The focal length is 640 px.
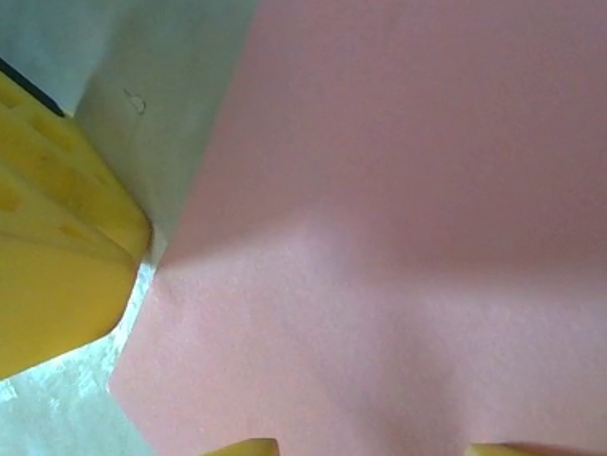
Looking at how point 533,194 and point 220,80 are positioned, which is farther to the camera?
point 220,80

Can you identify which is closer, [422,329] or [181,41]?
[422,329]

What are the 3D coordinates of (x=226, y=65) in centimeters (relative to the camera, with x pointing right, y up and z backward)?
(-1.3, 2.8, -11.2)

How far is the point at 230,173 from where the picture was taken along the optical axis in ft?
0.380

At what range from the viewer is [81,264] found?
0.347 feet

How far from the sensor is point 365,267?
98 mm

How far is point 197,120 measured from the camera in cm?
12.0

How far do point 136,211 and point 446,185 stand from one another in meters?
0.071

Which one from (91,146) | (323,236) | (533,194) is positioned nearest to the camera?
(533,194)

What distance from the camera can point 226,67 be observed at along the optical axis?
0.367ft

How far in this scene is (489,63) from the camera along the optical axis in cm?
7.9

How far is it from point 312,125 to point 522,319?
1.73 inches

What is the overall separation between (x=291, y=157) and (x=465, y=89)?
3.3cm

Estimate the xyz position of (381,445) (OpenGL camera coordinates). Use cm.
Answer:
(1.3, -3.5, -10.1)

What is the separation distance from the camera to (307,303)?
0.354 feet

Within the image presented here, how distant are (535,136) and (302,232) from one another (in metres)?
0.043

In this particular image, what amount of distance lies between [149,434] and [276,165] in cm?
7.7

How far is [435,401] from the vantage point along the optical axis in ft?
0.304

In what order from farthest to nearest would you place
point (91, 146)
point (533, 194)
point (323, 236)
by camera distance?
1. point (91, 146)
2. point (323, 236)
3. point (533, 194)

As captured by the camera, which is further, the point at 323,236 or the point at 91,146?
the point at 91,146

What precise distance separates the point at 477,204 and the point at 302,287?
0.036 meters

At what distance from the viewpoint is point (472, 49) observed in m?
0.080

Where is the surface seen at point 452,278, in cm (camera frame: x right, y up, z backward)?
(2.1, -0.7, -8.7)
